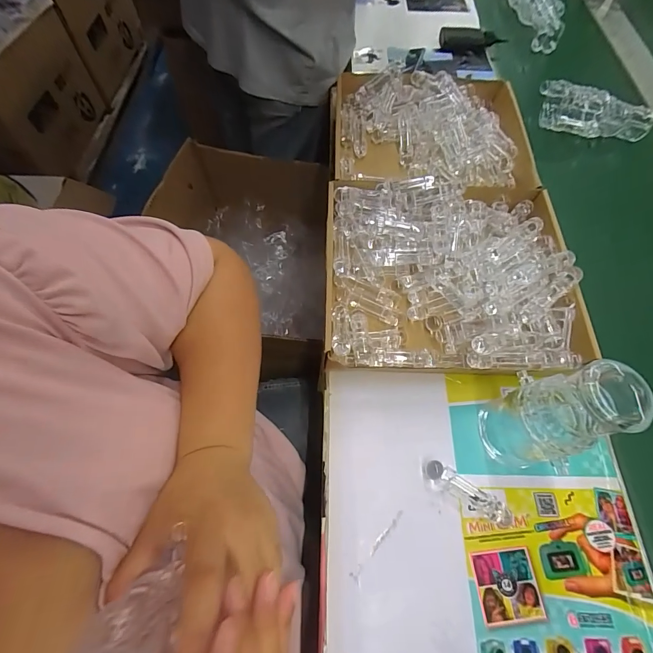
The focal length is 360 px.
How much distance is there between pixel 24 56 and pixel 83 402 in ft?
5.672

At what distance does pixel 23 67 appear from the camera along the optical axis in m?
1.299

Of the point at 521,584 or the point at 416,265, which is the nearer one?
the point at 521,584

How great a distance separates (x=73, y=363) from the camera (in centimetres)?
22.3

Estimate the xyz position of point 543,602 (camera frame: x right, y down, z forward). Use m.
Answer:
(0.214, 0.272, 0.345)

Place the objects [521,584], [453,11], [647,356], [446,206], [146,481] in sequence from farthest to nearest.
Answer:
[453,11], [647,356], [446,206], [521,584], [146,481]

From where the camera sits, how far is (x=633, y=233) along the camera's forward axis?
2.229ft

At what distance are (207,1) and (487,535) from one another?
3.042 feet

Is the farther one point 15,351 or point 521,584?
point 521,584

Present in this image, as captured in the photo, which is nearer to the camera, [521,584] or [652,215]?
[521,584]

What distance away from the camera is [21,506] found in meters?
0.181

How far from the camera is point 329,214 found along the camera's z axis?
1.602 ft

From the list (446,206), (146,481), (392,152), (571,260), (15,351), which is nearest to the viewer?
(15,351)

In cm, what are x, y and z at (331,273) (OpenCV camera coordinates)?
(0.7, -6.8, 45.6)

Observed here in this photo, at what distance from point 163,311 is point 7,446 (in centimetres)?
12.8

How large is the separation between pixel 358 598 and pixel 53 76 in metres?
1.920

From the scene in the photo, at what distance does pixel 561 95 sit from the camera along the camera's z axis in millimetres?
661

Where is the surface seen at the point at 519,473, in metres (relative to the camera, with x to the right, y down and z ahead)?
(0.218, 0.166, 0.396)

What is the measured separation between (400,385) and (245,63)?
0.675 metres

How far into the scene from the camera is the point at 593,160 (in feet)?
2.234

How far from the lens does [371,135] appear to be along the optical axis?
25.10 inches

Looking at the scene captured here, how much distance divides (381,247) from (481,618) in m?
0.425

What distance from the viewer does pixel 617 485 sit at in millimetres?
390
